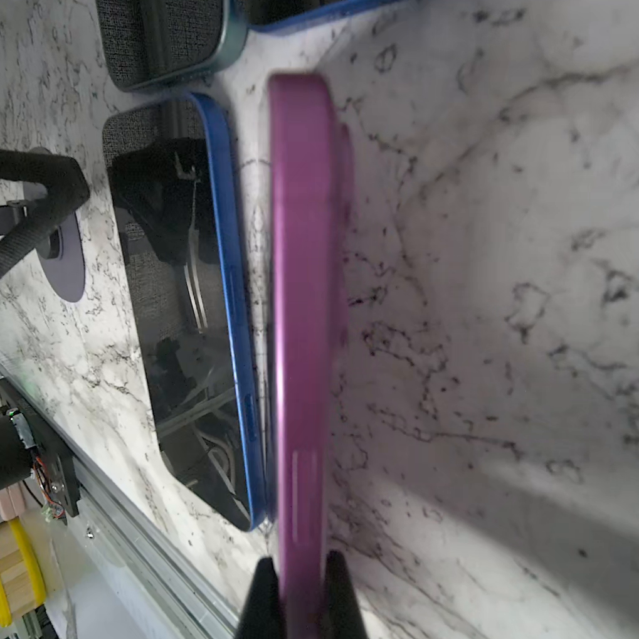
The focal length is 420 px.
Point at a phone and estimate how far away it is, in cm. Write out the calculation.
Location: (167, 144)
Opposite edges: (161, 102), (218, 512)
Apparent size = sqrt((218 - 161)^2 + (512 - 102)^2) = 414 px
Actual size: about 14.3 cm
Distance from the camera = focal length * actual size / apparent size = 420 * 14.3 / 414 = 14.5 cm
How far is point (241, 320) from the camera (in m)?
0.137
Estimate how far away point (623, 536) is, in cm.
7.9
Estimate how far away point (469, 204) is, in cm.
8.3
